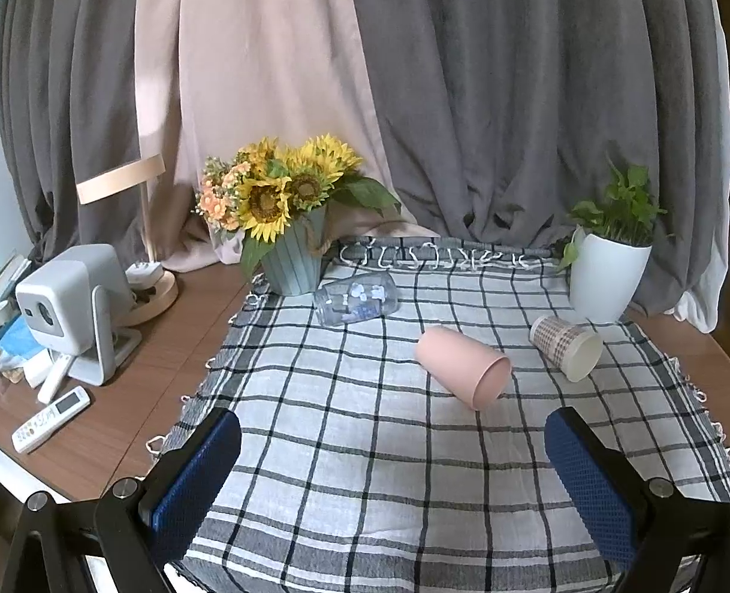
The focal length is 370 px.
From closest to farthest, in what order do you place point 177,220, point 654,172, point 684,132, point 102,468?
1. point 102,468
2. point 684,132
3. point 654,172
4. point 177,220

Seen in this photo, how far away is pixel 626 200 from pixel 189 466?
0.60m

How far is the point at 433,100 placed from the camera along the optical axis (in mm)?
555

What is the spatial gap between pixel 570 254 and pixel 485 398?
27.9cm

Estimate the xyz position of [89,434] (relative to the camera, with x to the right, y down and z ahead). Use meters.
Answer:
(-0.387, 0.185, 0.379)

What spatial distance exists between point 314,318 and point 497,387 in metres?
0.31

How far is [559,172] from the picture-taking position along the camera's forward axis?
25.00 inches

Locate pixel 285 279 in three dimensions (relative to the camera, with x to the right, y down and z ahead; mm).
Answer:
(-140, -30, 641)

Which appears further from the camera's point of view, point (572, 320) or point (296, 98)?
point (296, 98)

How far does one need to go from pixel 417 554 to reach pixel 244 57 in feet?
2.54

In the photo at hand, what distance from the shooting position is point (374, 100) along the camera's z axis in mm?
652

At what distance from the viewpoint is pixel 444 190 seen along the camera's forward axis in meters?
0.67

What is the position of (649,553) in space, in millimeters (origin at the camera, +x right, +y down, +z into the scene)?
(52, 48, 40)

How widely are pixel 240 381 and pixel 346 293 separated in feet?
0.66

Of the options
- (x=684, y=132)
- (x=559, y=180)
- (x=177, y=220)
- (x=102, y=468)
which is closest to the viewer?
(x=102, y=468)

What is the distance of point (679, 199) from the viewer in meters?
0.44

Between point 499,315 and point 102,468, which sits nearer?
point 102,468

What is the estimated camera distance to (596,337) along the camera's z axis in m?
0.41

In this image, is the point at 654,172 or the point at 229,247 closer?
the point at 654,172

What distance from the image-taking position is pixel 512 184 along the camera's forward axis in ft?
2.00

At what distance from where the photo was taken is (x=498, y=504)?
0.982ft

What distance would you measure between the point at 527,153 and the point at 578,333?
0.33 m

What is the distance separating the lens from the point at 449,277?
69.5cm
